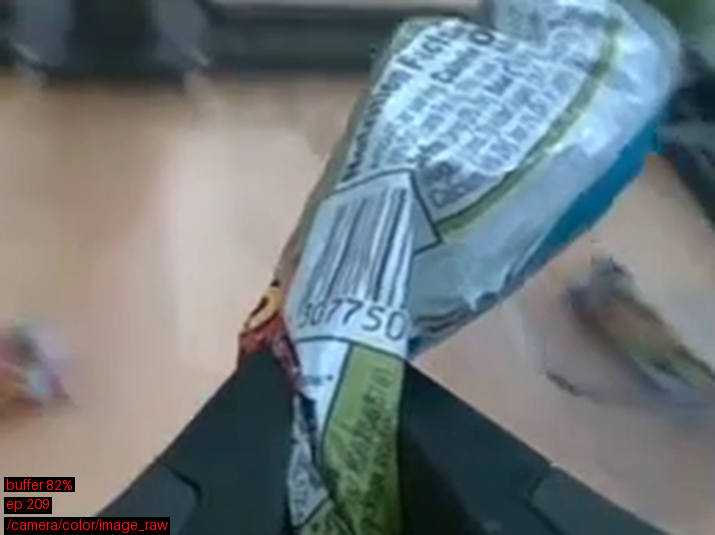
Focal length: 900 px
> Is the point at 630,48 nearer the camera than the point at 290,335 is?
No
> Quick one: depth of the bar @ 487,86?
Estimated at 0.122 m.
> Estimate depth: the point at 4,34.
0.553 m, roughly.
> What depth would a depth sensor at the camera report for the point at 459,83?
I'd estimate 0.121 m.
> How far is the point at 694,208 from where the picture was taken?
It's roughly 0.591 m from the lens.
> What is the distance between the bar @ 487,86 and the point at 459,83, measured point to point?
Looks like 0.004 m.
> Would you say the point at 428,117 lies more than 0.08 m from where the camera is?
Yes
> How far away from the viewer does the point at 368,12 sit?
Estimated at 0.660 m.
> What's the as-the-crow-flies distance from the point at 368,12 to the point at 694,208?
It comes to 0.260 m.
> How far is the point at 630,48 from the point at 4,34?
Just about 0.511 m.
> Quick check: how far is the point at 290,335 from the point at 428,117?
Approximately 0.036 m.
